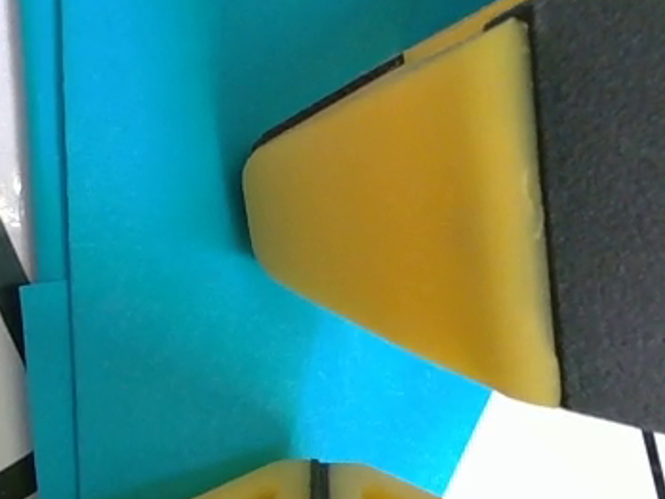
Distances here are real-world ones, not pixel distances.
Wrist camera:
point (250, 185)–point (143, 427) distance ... 3.0 centimetres
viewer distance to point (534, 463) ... 13.2 centimetres
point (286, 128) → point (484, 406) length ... 6.1 centimetres
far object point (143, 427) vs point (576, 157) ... point (143, 427)
